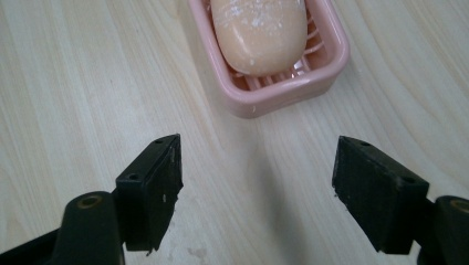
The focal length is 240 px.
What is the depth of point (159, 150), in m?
0.082
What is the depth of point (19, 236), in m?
0.171
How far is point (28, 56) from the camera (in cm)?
19.4
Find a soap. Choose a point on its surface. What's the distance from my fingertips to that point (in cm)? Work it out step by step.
Where the fingertips would meet: pixel (253, 146), depth ≈ 11.2 cm
Soap: pixel (260, 33), depth ≈ 14.0 cm
Ahead = object depth - fingertip depth = 14.0 - 11.2 = 2.8 cm
Right of the fingertips ≈ 0.7 cm
Down from the fingertips ≈ -6.4 cm
Straight-line distance = √(ahead² + right² + down²) = √(2.8² + 0.7² + (-6.4)²) = 7.0 cm
